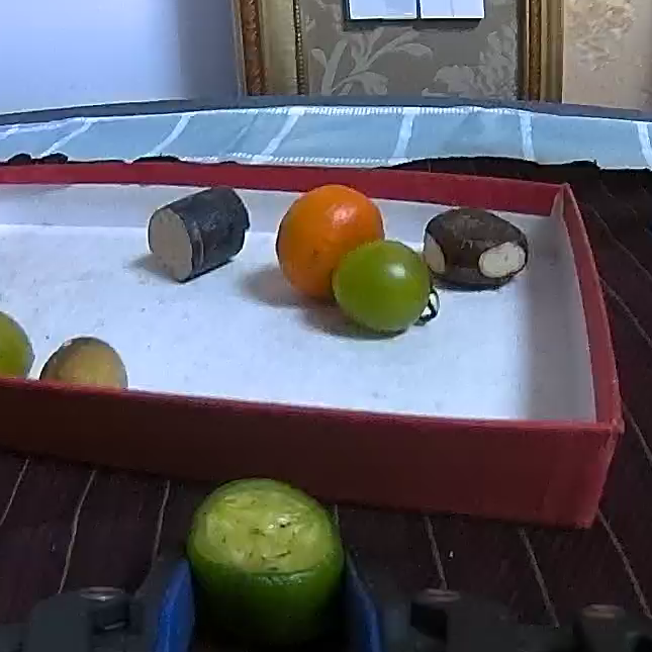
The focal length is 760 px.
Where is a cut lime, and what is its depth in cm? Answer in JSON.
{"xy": [266, 575], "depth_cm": 13.1}
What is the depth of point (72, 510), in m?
0.206
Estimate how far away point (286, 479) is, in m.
0.198
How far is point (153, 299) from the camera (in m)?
0.313
